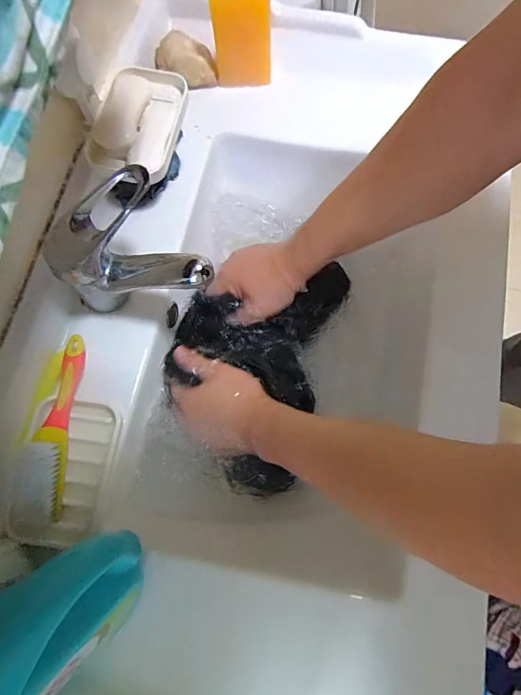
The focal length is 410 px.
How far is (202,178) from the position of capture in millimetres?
520

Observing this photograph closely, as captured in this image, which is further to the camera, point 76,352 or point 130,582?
point 76,352

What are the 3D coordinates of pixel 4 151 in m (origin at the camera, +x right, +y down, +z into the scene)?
(-0.086, -0.066, 0.141)

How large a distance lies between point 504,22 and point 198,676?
573 millimetres

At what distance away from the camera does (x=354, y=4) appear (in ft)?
2.393

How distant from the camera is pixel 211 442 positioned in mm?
430

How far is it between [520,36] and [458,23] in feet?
3.791

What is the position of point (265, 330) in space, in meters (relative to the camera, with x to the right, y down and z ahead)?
(0.006, -0.020, 0.499)

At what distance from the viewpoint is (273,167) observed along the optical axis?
1.767 feet

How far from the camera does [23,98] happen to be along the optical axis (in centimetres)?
14.5

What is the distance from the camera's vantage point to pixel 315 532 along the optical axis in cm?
39.8

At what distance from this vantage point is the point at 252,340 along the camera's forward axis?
49.0 cm

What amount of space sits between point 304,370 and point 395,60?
1.348 ft

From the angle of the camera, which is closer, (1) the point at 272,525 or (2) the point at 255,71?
(1) the point at 272,525

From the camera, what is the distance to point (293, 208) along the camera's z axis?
571 mm

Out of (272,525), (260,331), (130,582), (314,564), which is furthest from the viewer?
(260,331)

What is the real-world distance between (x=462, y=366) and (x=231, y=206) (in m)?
0.353

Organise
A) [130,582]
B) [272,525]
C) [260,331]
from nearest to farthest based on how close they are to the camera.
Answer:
1. [130,582]
2. [272,525]
3. [260,331]

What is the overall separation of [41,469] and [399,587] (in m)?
0.327

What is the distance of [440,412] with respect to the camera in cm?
44.8

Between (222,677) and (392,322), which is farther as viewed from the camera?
(392,322)

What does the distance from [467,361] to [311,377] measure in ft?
0.590

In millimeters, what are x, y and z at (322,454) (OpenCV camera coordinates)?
(49, 85, 319)
